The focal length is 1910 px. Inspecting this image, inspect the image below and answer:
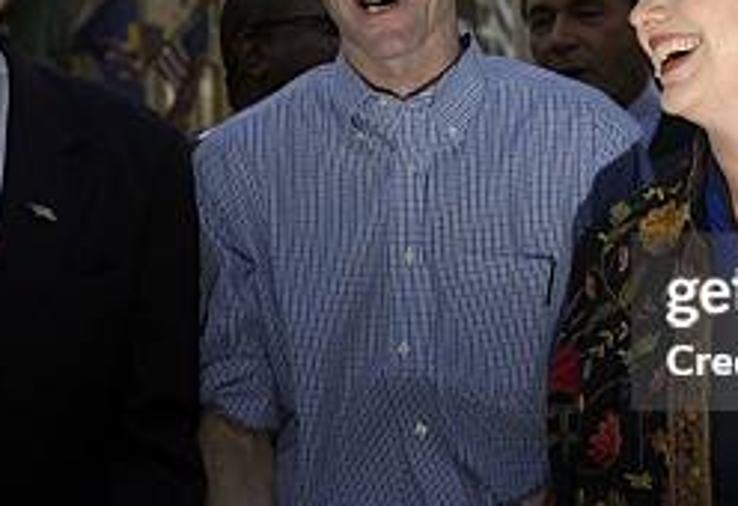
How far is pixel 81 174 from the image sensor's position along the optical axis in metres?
3.32

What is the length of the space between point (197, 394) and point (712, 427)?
0.90 metres

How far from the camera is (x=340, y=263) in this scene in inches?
143

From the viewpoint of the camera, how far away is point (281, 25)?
6188 mm

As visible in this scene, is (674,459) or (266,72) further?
(266,72)

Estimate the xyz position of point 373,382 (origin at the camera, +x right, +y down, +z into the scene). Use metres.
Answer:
(0.01, 0.24, 3.60)

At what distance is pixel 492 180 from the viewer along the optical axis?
3654 mm

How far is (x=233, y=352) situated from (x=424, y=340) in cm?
36

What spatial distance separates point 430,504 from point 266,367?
15.7 inches

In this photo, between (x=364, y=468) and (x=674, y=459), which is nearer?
(x=674, y=459)

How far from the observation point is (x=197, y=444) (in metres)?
3.38

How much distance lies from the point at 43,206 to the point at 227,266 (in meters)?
0.51

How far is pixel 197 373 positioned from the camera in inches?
132

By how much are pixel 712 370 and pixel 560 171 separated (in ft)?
2.41

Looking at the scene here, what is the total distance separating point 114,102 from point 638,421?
3.66 feet

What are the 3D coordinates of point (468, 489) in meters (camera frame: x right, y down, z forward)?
(0.19, 0.44, 3.57)

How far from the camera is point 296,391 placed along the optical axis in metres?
3.61

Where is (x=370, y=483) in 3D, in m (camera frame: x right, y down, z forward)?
(0.00, 0.43, 3.58)

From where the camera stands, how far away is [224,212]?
3725 millimetres

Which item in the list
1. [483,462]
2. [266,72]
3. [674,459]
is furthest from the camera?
[266,72]

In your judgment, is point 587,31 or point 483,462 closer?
point 483,462

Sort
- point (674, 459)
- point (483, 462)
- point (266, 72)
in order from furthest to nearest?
point (266, 72) → point (483, 462) → point (674, 459)

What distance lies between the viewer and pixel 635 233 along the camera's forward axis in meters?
3.21
